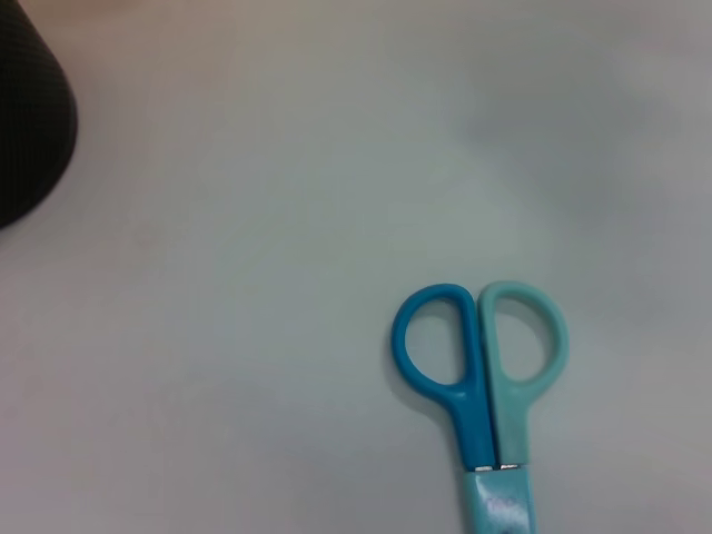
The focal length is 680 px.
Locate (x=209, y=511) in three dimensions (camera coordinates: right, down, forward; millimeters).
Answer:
(-39, 68, 191)

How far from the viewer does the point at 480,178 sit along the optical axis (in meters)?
0.22

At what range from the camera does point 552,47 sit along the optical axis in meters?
0.24

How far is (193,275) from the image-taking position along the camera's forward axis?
0.21 metres

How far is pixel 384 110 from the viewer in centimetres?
22.9

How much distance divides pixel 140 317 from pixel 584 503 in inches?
5.54

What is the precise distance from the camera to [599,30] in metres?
0.24

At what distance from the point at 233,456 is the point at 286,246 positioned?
0.07 meters

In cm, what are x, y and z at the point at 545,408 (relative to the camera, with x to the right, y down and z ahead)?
(5.9, 4.1, 20.3)

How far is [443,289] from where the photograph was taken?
0.684 ft

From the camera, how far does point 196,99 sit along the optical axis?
8.94 inches

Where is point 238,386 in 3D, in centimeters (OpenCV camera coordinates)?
(-3.3, 3.5, 20.1)

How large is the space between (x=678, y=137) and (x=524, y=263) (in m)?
0.07

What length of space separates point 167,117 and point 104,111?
0.068 feet

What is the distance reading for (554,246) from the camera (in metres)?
0.22

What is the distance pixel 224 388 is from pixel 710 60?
7.85 inches

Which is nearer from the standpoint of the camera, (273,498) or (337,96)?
(273,498)

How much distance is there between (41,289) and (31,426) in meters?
0.04

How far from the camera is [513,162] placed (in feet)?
0.74

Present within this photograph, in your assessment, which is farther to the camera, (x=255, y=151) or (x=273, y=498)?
(x=255, y=151)
